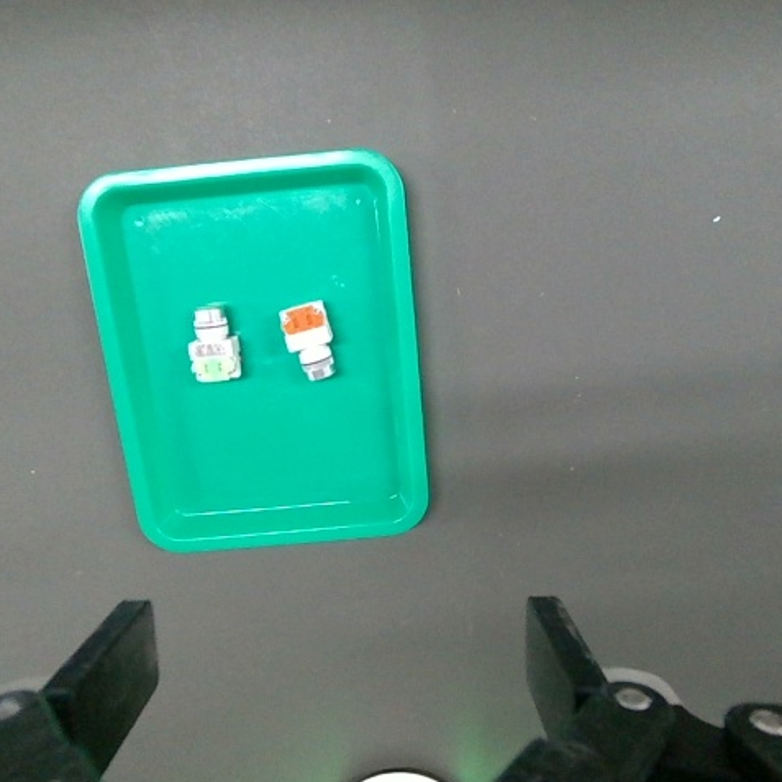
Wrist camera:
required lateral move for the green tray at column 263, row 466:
left
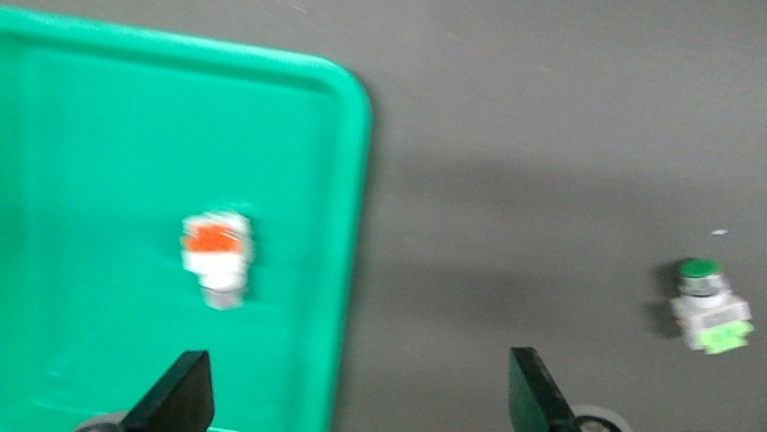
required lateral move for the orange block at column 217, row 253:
left
